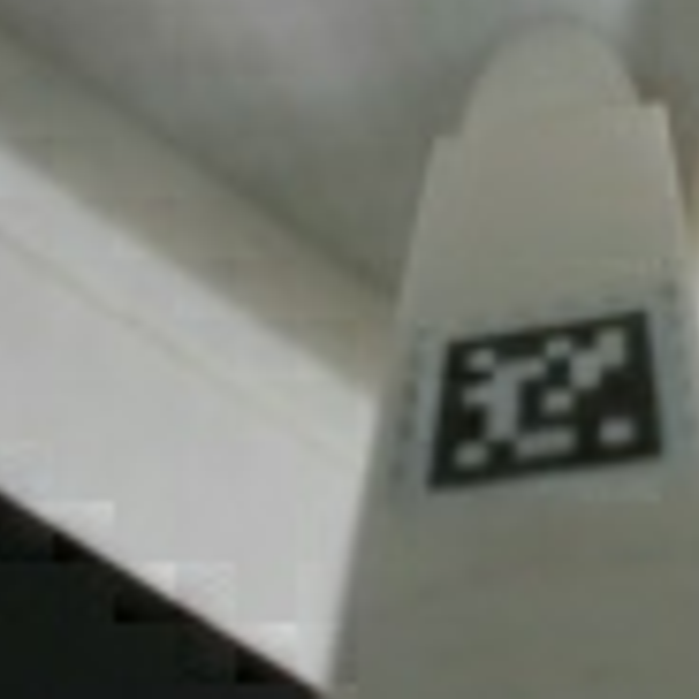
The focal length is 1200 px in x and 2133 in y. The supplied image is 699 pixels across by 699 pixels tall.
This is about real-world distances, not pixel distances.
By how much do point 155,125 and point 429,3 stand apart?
44 millimetres

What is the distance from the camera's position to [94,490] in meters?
0.179

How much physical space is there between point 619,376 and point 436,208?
37 mm

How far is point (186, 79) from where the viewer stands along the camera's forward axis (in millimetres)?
192

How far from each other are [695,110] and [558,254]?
0.242 ft

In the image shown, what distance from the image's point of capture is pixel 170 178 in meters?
0.188

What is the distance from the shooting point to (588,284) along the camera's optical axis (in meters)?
0.111

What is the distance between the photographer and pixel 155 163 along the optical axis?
18.9 cm

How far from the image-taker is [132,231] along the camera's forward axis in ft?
0.568

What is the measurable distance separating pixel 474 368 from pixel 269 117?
0.306 ft

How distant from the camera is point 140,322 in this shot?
17.4cm

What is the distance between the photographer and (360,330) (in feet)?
0.601

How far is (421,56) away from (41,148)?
5.5 centimetres

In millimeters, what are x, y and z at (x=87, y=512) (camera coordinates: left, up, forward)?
(36, -13, 179)

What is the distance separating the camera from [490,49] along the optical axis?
18.4cm

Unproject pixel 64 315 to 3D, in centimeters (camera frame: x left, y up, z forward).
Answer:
(3.9, 0.3, 17.5)

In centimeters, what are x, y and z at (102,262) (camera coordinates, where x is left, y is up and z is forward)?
(3.3, 0.7, 17.3)
